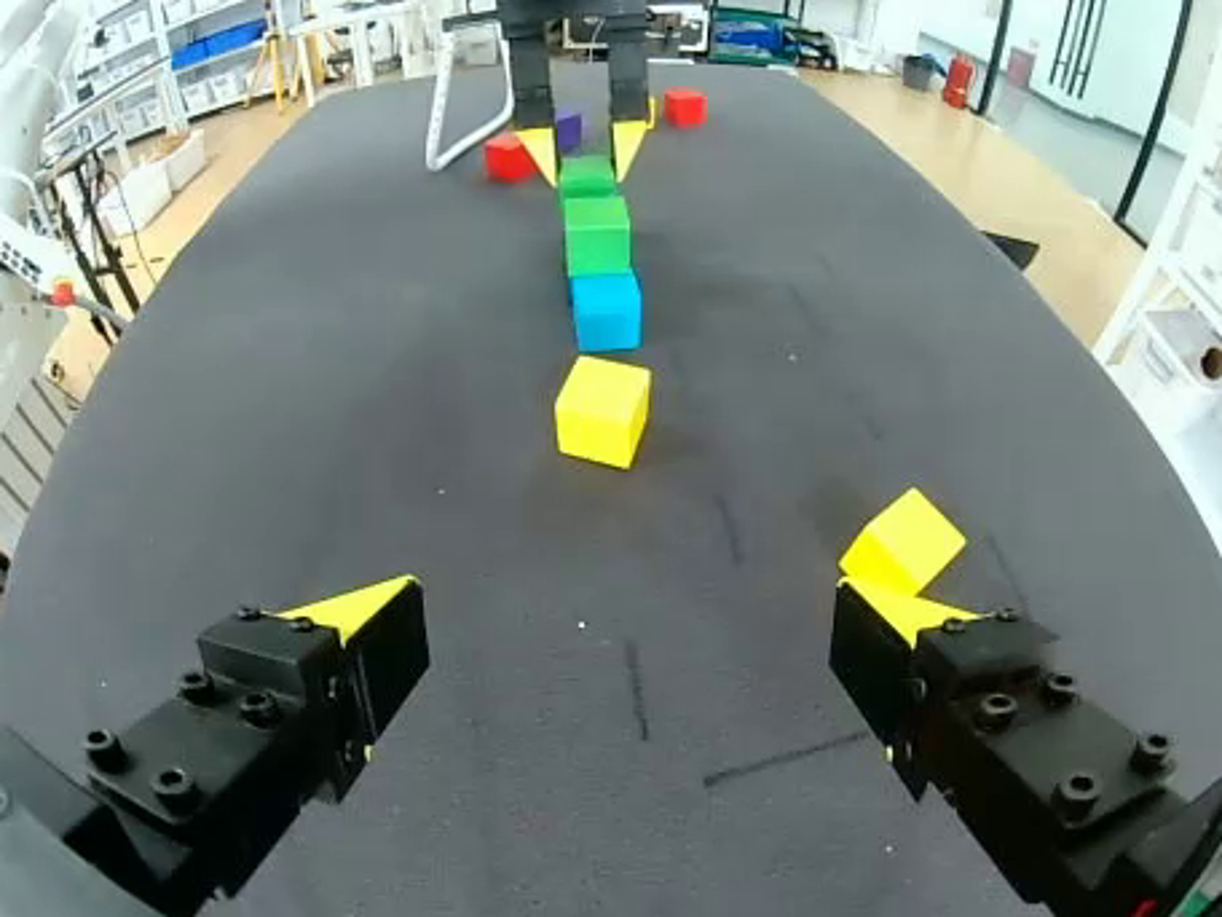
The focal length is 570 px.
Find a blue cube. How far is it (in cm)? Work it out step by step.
Position in the image: (606, 298)
Edges: (576, 316), (642, 309)
Span in pixels = √((642 - 576)² + (316 - 309)²) = 66 px
Physical span ≈ 3.2 cm
Distance = focal length · physical span / span in pixels = 570 · 3.2 / 66 = 27.6 cm
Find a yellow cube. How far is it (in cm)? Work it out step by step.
Position in the image: (598, 406)
Edges: (589, 460), (613, 363)
Span in pixels = √((613 - 589)² + (460 - 363)²) = 100 px
Physical span ≈ 4.0 cm
Distance = focal length · physical span / span in pixels = 570 · 4.0 / 100 = 22.8 cm
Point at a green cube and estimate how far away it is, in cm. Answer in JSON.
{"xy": [598, 231], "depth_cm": 25.5}
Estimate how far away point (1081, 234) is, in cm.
224.8
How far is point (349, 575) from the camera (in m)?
0.19
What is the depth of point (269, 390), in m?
0.25
